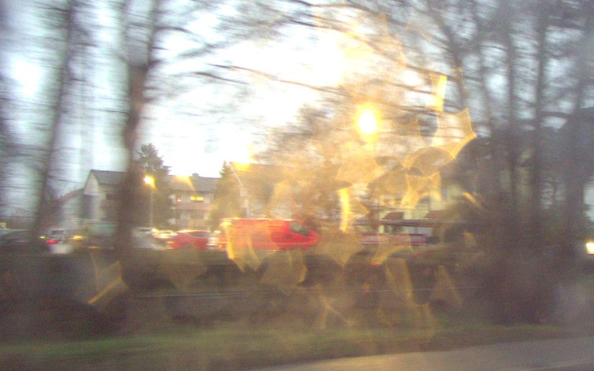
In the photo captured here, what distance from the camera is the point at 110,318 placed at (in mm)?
8711

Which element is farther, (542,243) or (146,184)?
(542,243)

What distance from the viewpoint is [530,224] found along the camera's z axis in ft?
45.9

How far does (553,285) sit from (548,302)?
1.42 ft

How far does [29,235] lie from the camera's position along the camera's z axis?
8.51 metres

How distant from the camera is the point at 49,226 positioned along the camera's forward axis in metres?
8.57

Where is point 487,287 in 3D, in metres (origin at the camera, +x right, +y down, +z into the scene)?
(4.36, 2.25, 13.84)

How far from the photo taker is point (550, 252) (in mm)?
13499

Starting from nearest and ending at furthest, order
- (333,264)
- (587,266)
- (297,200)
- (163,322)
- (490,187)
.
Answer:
(163,322) → (490,187) → (333,264) → (587,266) → (297,200)

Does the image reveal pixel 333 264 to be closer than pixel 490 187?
No

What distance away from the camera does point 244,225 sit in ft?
94.7

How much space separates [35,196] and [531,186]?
1035 cm

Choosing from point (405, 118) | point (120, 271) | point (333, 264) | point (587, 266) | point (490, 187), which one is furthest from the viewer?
point (587, 266)

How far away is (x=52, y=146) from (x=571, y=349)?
7.14 metres

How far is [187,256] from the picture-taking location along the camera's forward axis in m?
14.6

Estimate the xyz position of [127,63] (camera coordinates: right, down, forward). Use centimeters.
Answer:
(-246, -173, 977)

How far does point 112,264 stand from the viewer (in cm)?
903

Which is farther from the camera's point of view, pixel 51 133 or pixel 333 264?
pixel 333 264

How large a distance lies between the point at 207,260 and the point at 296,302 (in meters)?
2.16

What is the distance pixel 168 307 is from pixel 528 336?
24.0 feet

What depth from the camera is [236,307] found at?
13.3 m

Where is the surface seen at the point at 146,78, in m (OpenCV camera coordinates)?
(-2.25, -1.56, 10.00)

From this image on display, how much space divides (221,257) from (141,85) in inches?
224
